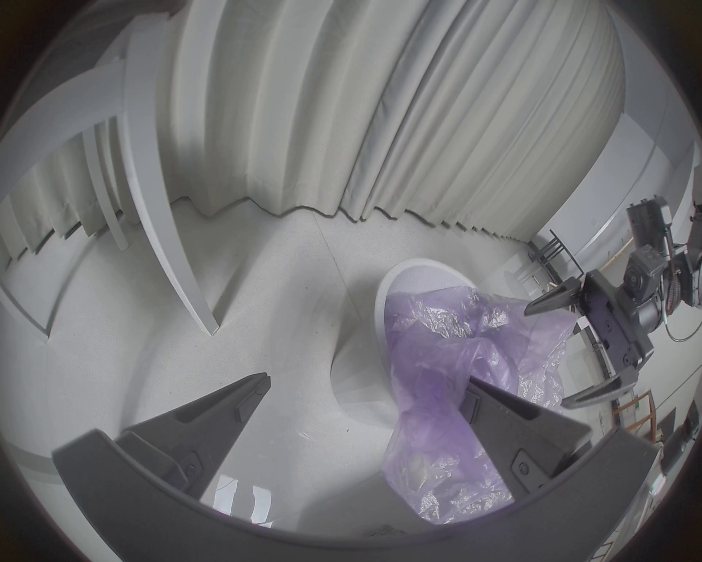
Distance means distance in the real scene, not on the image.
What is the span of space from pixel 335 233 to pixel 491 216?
4.128 feet

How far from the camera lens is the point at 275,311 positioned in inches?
15.16

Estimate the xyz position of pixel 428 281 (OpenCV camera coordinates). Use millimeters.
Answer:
(119, -2, 279)

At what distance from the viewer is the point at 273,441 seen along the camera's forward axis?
0.787 ft

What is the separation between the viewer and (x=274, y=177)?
45.9cm

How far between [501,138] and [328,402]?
1141mm

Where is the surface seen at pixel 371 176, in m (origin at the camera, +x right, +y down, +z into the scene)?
(0.061, -0.321, 0.529)

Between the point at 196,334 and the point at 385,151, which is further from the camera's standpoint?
the point at 385,151

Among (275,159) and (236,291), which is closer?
(236,291)

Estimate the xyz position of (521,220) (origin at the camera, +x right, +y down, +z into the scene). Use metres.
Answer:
(1.716, -0.623, 1.454)

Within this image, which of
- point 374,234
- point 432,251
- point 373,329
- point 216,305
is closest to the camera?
point 373,329

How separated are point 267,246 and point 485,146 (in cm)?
91.8

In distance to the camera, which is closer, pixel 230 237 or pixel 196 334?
pixel 196 334

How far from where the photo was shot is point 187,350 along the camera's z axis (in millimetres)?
268

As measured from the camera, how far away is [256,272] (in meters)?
0.424

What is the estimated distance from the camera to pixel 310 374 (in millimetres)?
333

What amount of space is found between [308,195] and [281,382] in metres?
0.540

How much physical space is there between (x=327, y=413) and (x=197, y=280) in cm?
38.9

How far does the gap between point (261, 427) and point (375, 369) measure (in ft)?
0.815

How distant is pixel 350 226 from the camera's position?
0.666 metres

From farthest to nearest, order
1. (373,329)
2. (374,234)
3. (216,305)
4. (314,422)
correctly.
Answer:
(374,234) > (216,305) > (314,422) > (373,329)

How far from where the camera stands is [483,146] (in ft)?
1.904

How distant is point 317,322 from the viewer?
404 millimetres
